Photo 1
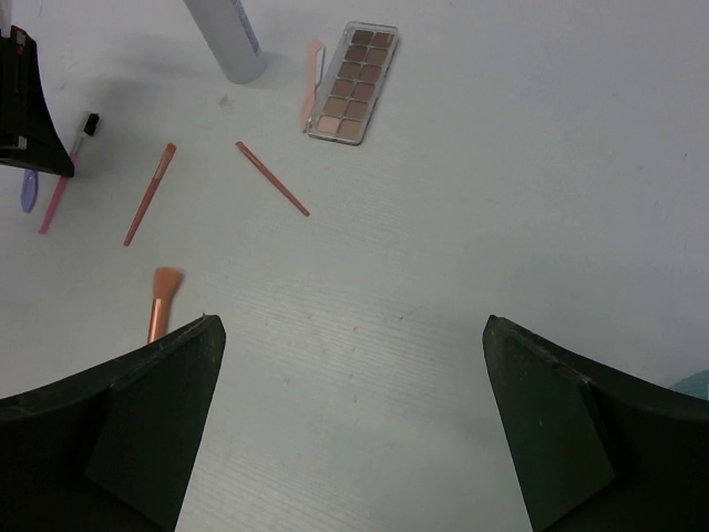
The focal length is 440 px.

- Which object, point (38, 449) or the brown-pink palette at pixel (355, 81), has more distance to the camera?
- The brown-pink palette at pixel (355, 81).
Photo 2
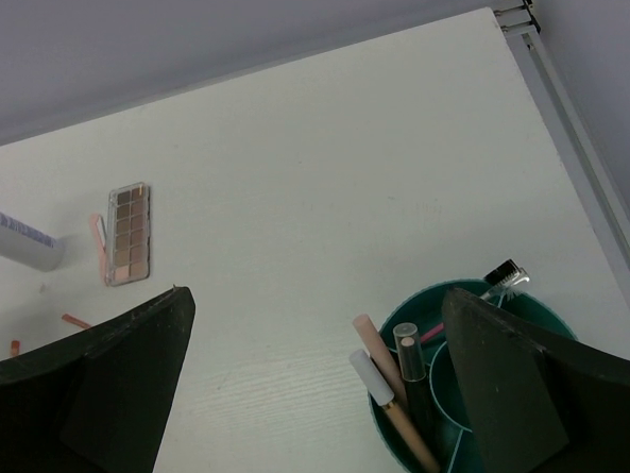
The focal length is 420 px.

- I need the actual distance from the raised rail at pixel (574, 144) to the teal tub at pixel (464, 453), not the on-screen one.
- 35.4 cm.
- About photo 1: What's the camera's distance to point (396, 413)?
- 30.6 cm.
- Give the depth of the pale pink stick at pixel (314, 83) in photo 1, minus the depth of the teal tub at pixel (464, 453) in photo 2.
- 14.4 cm.
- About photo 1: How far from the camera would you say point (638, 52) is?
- 37.7 cm.
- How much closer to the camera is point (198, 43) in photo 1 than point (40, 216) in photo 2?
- 10.8 cm.
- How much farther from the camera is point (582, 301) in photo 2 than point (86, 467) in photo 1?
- 29.7 cm.
